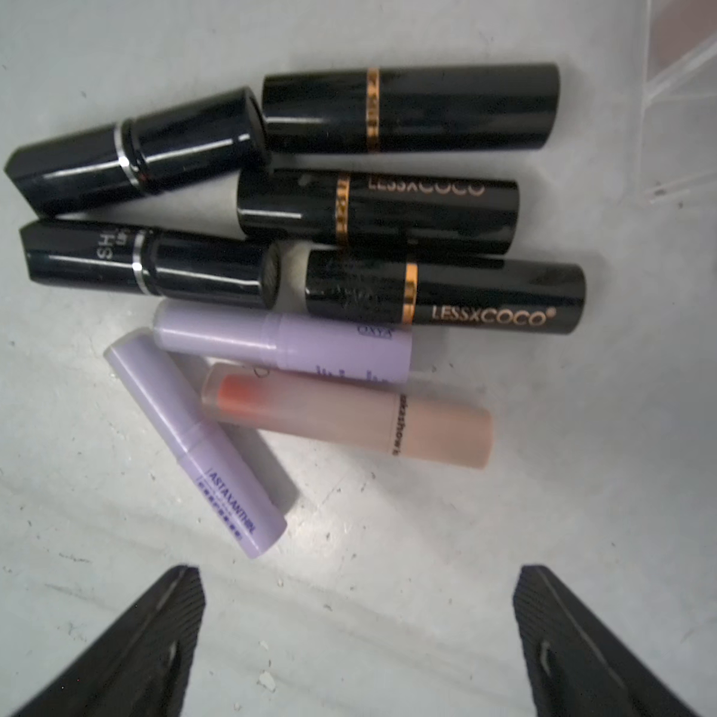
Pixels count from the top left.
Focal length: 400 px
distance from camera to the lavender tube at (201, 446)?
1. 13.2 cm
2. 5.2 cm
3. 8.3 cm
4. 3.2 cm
1

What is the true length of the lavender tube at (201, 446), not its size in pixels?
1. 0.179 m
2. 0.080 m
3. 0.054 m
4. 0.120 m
2

